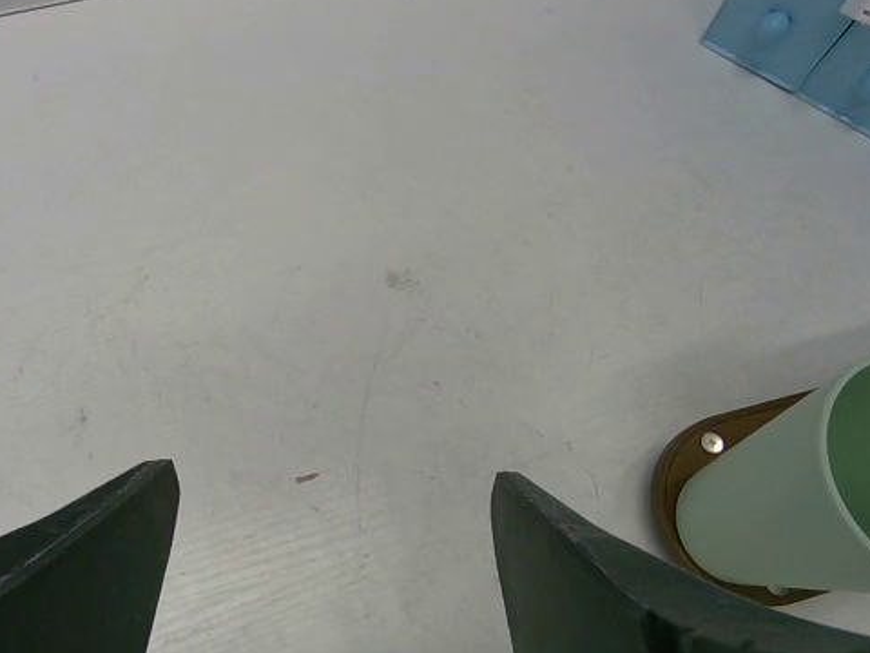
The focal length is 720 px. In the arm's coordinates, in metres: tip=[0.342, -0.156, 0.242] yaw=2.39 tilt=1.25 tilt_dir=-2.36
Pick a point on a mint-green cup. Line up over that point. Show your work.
Mint-green cup: pixel (823, 503)
Going straight down, the gripper lands at: (310, 592)
Error right in the picture ≈ 0.170 m
Error up in the picture ≈ 0.016 m
Picture right, in the arm's axes = (cos(yaw), sin(yaw)) = (cos(2.39), sin(2.39)) = (-0.731, 0.683)
Picture up, in the arm's axes = (-sin(yaw), cos(yaw)) = (-0.683, -0.731)
Move = error right × picture right + error up × picture up = 0.170 × (-0.731, 0.683) + 0.016 × (-0.683, -0.731) = (-0.135, 0.104) m
New position = tip + move = (0.342, -0.156) + (-0.135, 0.104) = (0.207, -0.052) m
Distance to move = √((-0.135)² + 0.104²) = 0.170 m
Already lined up (within 0.02 m)? 0.170 ≥ 0.02, so no
